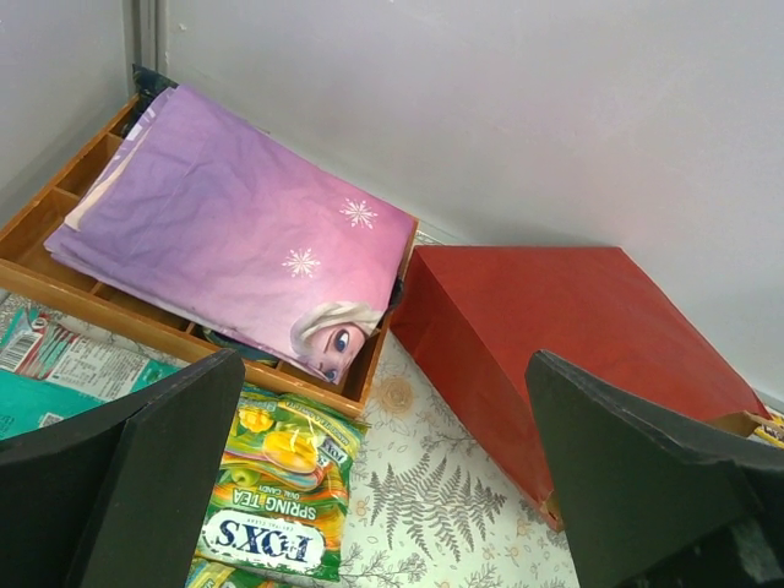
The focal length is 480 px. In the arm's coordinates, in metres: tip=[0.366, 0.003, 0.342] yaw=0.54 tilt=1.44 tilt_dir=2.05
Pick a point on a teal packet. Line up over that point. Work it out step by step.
Teal packet: at (58, 374)
Going straight down, the gripper lands at: (239, 501)
Error right in the picture ≈ -0.157 m
Error up in the picture ≈ 0.087 m
Picture right, in the arm's axes = (cos(yaw), sin(yaw)) = (cos(0.54), sin(0.54)) = (0.858, 0.514)
Picture up, in the arm's axes = (-sin(yaw), cos(yaw)) = (-0.514, 0.858)
Move = error right · picture right + error up · picture up = -0.157 · (0.858, 0.514) + 0.087 · (-0.514, 0.858) = (-0.179, -0.006) m
New position = tip + move = (0.366, 0.003) + (-0.179, -0.006) = (0.187, -0.003) m
Length of the move = √((-0.179)² + (-0.006)²) = 0.179 m
Lined up before moving (within 0.02 m)? 0.179 ≥ 0.02, so no
